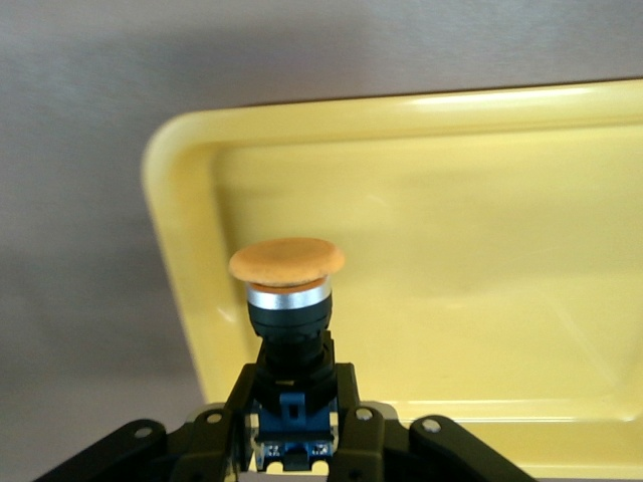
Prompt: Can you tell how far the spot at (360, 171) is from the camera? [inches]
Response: ~8.3 in.

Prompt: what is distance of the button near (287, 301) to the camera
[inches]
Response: ~4.9 in.

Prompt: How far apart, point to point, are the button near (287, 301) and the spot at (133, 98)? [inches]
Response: ~6.0 in.

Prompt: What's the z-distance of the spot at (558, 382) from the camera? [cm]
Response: ~26.9 cm.

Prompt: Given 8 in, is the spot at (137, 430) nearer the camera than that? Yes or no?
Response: Yes.

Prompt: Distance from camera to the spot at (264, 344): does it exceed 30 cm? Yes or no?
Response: No.

